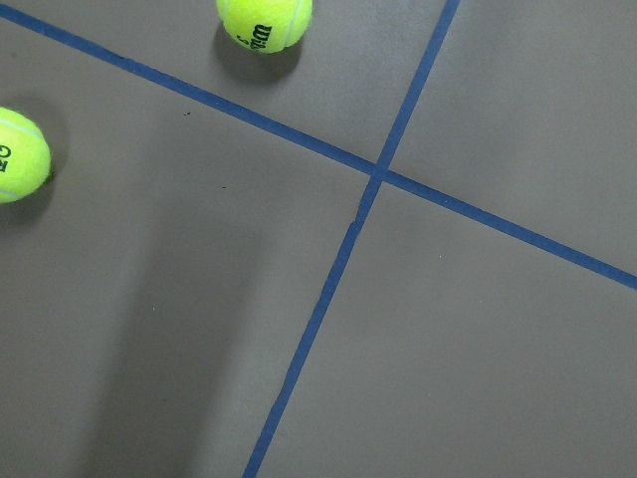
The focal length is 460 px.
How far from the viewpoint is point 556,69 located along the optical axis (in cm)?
37.2

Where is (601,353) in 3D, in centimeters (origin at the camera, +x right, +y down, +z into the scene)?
(23.2, 9.5, 37.7)

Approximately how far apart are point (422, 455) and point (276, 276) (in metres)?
0.189

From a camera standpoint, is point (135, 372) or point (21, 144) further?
point (135, 372)

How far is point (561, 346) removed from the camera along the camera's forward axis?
376 mm

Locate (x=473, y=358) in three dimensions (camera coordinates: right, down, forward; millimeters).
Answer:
(125, 99, 375)

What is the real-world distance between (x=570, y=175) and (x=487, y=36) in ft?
0.432

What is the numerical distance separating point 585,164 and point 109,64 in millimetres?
391

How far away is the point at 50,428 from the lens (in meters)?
0.368

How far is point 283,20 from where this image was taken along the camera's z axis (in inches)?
12.33

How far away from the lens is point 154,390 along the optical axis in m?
0.369

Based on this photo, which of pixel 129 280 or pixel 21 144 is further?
pixel 129 280

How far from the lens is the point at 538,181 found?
1.225 feet

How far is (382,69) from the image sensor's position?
369 mm

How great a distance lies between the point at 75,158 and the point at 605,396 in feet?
1.548

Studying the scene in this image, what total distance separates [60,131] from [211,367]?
0.223 m

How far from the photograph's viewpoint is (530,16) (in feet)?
1.216

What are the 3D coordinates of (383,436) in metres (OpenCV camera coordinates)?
(0.052, 0.162, 0.374)

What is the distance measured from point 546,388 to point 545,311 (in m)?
0.064

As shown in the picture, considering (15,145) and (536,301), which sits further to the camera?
(536,301)

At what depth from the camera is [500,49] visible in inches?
14.59
